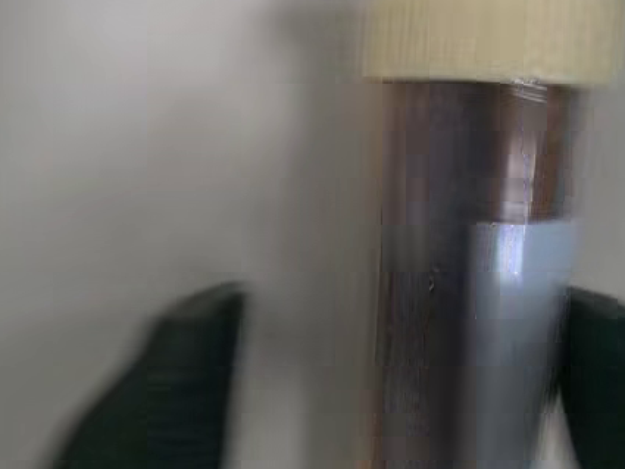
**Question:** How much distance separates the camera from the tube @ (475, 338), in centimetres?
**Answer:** 8.0 cm

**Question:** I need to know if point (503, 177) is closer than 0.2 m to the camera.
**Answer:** yes

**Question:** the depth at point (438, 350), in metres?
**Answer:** 0.081 m

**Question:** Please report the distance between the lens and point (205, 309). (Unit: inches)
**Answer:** 3.5 in

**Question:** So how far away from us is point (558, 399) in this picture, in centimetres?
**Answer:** 9.2 cm

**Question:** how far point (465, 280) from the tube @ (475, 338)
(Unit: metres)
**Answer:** 0.009 m

